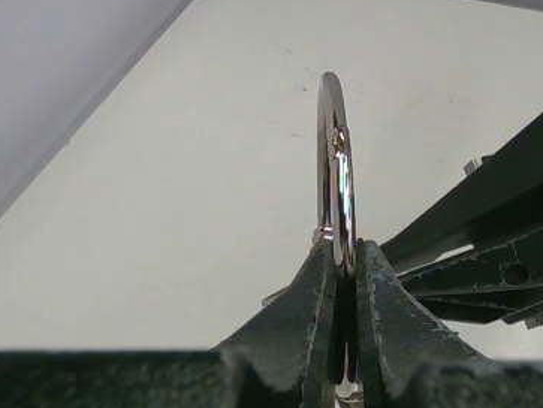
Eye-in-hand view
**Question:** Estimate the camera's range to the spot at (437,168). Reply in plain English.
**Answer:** The camera is 624 millimetres from the spot at (437,168).

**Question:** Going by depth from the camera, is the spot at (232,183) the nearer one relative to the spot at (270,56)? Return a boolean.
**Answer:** True

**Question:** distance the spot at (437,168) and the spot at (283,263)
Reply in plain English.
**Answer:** approx 196 millimetres

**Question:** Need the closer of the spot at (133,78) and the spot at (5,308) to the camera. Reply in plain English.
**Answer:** Should be the spot at (5,308).

